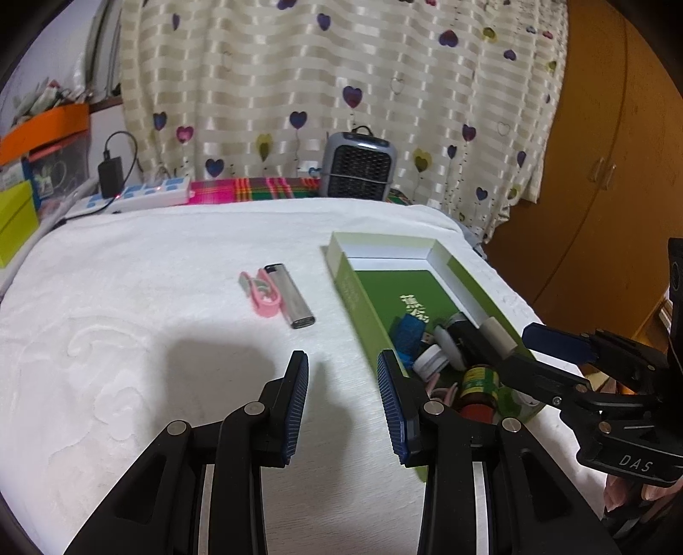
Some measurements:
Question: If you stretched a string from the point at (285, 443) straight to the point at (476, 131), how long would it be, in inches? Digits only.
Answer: 40

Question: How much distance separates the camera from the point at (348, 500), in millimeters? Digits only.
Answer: 122

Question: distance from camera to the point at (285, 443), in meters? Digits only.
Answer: 0.07

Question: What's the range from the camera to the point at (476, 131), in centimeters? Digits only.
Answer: 71

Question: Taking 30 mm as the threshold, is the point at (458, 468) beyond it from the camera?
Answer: Yes.

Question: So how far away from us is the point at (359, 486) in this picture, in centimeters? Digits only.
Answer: 13

